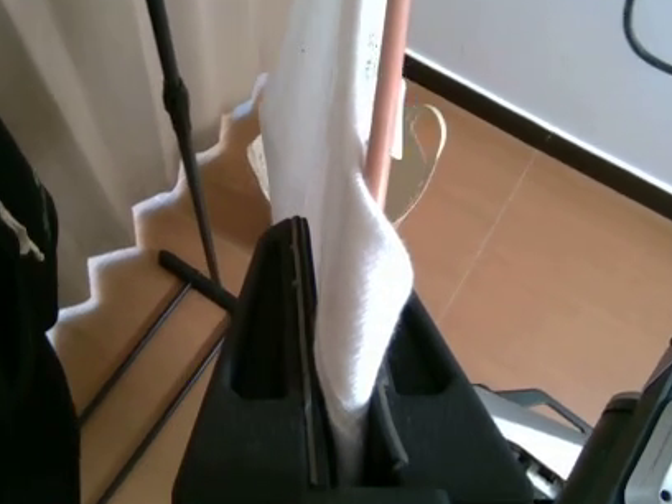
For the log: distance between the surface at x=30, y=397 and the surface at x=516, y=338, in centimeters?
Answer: About 122.6 centimeters.
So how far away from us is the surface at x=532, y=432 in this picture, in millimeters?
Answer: About 1096 millimeters.
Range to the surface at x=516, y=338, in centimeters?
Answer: About 144.7 centimeters.
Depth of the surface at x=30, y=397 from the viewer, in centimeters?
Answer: About 48.9 centimeters.
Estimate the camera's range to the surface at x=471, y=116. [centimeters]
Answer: About 173.9 centimeters.
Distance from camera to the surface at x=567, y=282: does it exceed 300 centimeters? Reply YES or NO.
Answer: NO.
